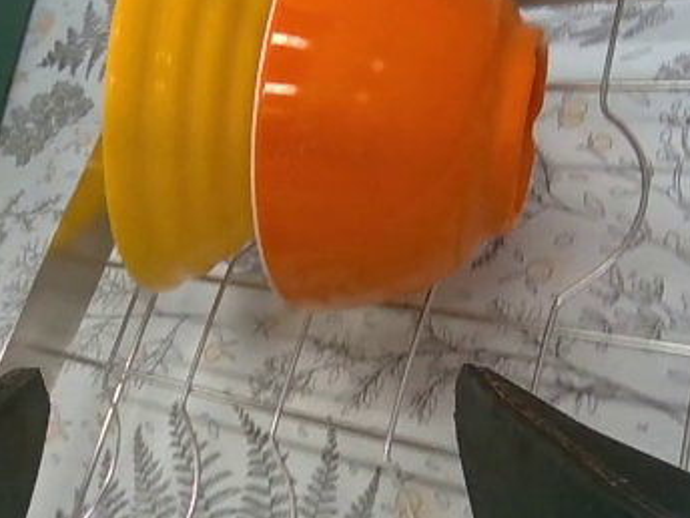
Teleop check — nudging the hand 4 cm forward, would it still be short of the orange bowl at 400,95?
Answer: yes
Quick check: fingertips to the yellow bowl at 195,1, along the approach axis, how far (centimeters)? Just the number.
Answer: 11.3
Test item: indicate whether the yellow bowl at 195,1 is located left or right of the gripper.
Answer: left
